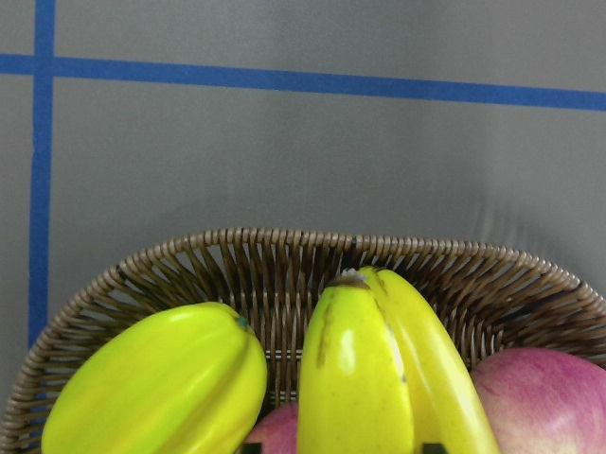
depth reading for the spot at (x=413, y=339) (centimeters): 14.4
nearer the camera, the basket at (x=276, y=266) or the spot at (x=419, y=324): spot at (x=419, y=324)
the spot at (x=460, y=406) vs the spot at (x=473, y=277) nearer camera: spot at (x=460, y=406)
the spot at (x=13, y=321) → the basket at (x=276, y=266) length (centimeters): 14.7
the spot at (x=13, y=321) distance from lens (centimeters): 23.3
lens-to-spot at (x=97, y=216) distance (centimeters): 23.1
